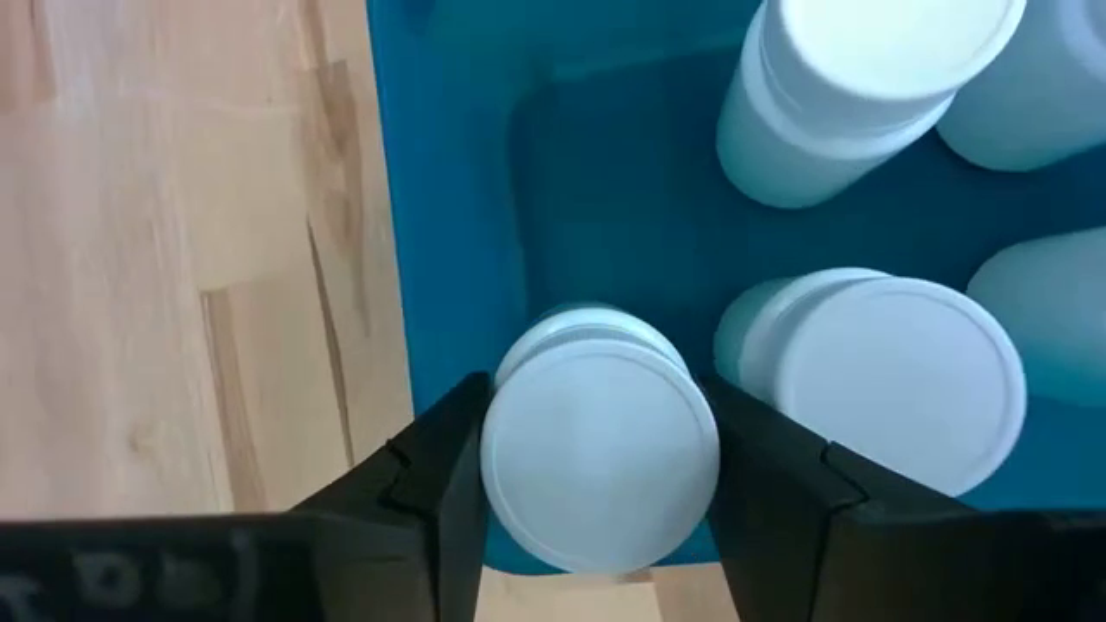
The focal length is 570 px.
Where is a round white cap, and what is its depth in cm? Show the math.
Pixel: (598, 439)
Edges: (483, 456), (718, 456)
Apparent span = 718 - 483 = 235 px
Actual span ≈ 3.6 cm
Distance = focal length × actual span / apparent span = 570 × 3.6 / 235 = 8.7 cm
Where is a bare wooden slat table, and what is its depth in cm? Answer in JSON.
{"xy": [173, 242], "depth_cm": 19.3}
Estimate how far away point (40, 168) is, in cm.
20.3
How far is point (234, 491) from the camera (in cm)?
18.8
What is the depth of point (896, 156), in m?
0.160
